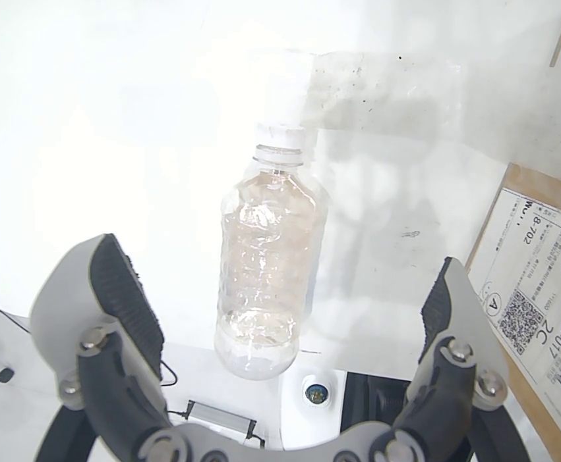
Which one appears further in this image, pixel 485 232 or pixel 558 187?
pixel 485 232

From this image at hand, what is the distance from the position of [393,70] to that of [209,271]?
0.669ft

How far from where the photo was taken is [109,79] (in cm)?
22.3

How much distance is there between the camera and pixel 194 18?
0.201m

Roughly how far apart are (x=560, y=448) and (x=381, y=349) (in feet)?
0.521

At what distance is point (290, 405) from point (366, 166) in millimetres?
727

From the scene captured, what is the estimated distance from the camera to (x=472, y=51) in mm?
186

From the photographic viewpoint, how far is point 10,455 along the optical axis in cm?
148.2

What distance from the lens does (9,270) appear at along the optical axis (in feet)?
1.005

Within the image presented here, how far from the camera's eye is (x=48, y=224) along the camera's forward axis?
0.278 m

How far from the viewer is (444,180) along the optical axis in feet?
0.713

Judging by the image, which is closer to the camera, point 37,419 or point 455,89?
point 455,89

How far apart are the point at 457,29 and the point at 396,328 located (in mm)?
222

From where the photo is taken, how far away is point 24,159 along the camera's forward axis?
0.256 m

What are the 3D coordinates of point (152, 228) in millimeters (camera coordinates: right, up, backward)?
(-107, 2, -264)

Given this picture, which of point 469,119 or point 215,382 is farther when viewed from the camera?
point 215,382

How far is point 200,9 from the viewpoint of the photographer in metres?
0.199

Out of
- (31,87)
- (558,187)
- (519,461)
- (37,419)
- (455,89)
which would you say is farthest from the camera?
(37,419)

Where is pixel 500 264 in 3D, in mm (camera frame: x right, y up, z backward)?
(141, -22, -196)

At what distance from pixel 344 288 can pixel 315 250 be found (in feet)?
0.142

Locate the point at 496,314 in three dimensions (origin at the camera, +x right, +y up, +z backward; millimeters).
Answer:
(135, -52, -190)

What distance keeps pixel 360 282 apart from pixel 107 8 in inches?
10.45

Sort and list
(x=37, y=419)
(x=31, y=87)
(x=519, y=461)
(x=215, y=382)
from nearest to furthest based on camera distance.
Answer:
(x=519, y=461) → (x=31, y=87) → (x=215, y=382) → (x=37, y=419)
